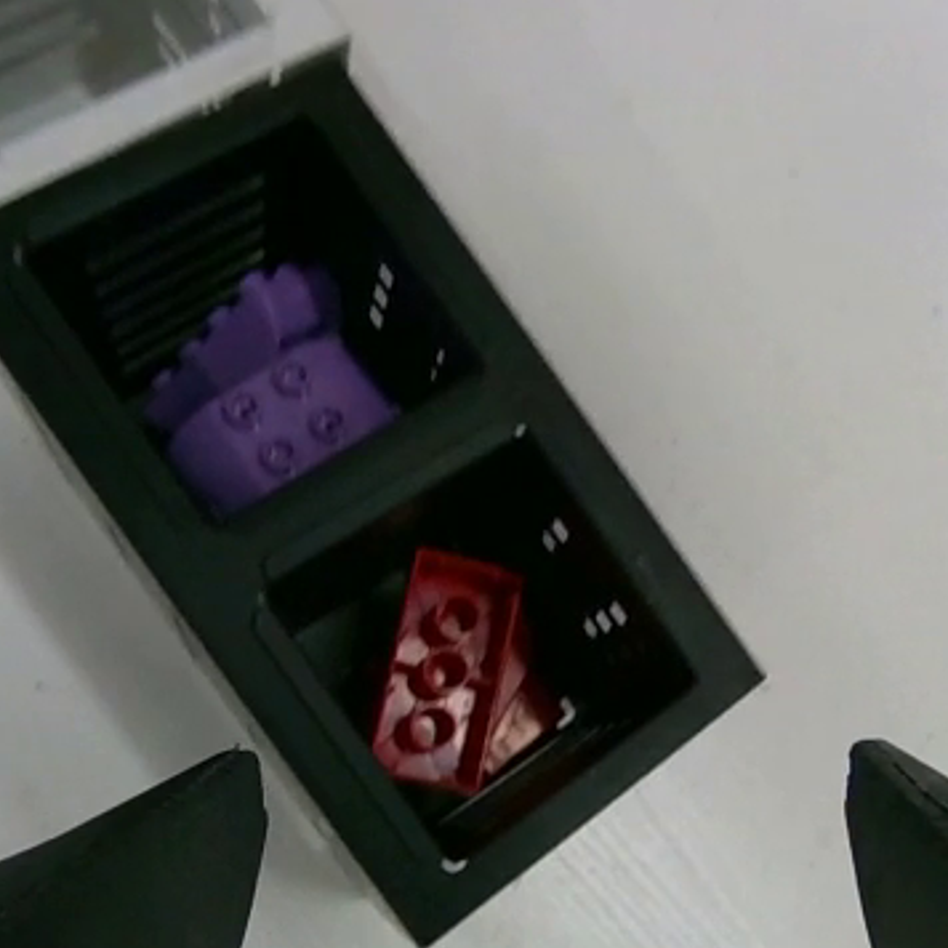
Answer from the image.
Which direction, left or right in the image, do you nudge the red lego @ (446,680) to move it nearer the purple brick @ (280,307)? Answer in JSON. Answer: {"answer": "left"}
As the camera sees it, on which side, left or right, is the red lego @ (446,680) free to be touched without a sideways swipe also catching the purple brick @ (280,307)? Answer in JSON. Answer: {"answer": "right"}
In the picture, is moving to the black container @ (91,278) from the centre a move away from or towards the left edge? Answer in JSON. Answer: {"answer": "towards"}
